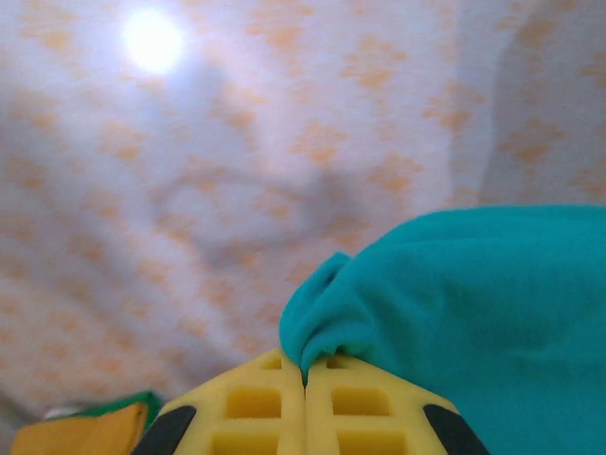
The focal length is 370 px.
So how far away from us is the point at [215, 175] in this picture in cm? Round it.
about 43 cm
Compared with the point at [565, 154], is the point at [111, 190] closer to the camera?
nope
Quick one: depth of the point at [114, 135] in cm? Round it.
about 41 cm
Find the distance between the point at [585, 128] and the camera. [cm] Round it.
about 37 cm
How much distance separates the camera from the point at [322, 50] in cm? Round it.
about 35 cm
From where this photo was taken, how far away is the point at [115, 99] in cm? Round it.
about 39 cm
